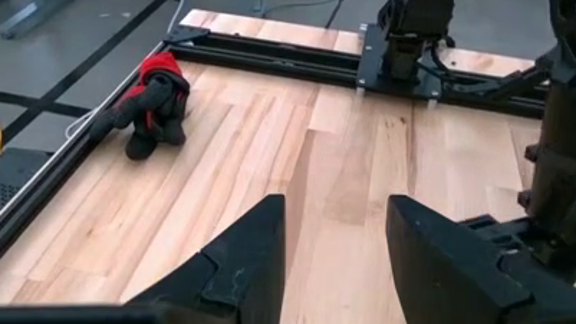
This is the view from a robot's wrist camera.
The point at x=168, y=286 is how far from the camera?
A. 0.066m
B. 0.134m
A.
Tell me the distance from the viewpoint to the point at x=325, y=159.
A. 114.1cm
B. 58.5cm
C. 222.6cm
B.
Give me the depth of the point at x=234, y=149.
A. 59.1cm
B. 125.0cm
A.
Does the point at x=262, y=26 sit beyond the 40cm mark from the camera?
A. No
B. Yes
B.
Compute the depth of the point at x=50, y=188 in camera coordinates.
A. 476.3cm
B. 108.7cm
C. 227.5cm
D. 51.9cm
D.
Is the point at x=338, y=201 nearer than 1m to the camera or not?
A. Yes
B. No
A.
